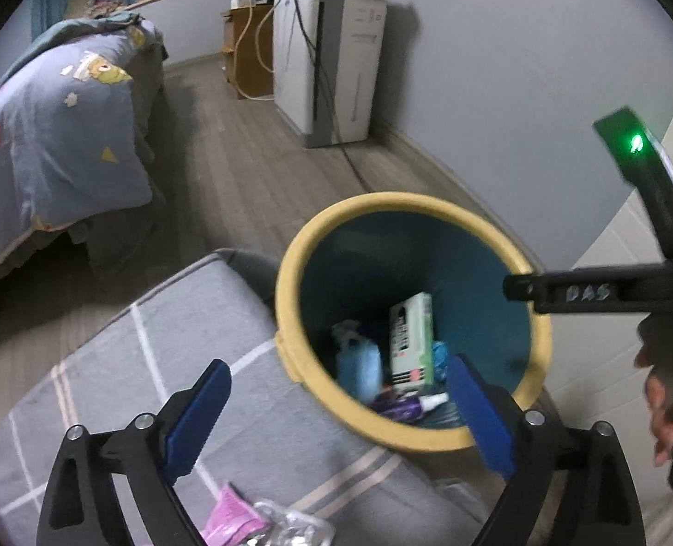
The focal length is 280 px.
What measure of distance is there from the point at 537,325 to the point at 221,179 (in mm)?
802

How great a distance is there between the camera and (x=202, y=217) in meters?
0.64

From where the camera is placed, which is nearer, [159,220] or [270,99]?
[159,220]

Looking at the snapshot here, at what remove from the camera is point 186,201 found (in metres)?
0.68

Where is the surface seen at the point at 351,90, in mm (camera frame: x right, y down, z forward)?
(43, -564, 744)

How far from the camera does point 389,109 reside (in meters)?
0.83

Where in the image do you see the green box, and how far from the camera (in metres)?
[412, 343], 0.366 metres

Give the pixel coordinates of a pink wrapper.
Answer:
(234, 518)

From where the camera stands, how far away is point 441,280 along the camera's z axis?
1.215 ft

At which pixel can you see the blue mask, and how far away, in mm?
(359, 366), 346 mm

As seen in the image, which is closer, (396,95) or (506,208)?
(506,208)

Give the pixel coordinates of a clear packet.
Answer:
(285, 541)

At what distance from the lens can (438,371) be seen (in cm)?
36.1

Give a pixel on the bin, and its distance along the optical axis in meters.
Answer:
[294,274], 0.229 meters

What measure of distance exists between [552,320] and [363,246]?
38.1cm

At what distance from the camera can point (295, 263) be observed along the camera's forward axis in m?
0.24

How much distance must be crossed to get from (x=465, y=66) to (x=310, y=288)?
2.169 ft

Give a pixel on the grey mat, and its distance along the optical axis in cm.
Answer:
(156,347), 21.2 cm

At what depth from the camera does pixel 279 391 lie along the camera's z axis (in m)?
0.20

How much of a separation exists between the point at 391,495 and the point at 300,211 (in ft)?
2.01

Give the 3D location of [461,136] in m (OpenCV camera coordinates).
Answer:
(0.322, -0.358, 0.626)

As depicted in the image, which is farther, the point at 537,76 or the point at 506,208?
the point at 506,208

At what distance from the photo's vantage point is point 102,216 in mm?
433
